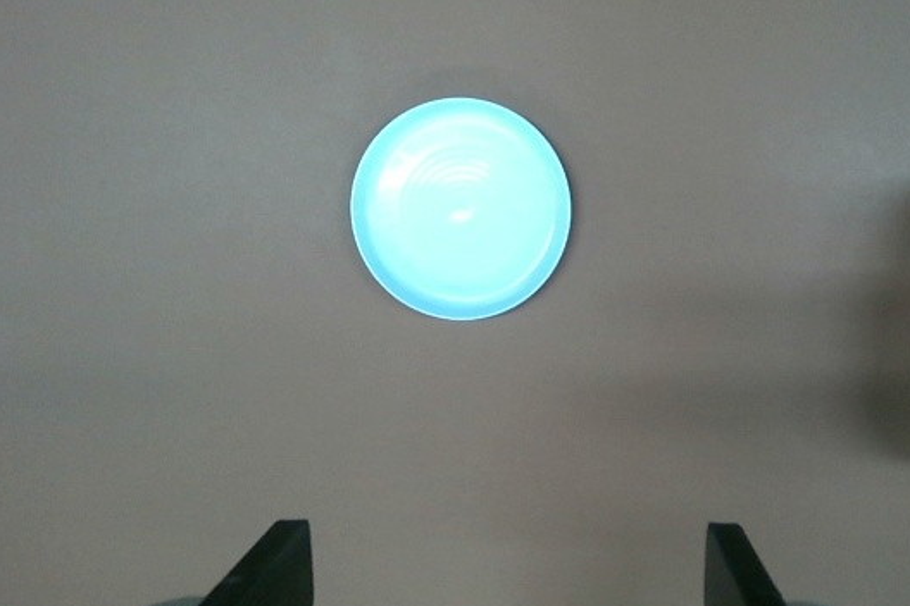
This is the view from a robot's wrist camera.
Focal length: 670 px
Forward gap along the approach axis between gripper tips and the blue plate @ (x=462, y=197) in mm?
419 mm.
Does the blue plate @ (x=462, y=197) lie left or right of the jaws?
Left.
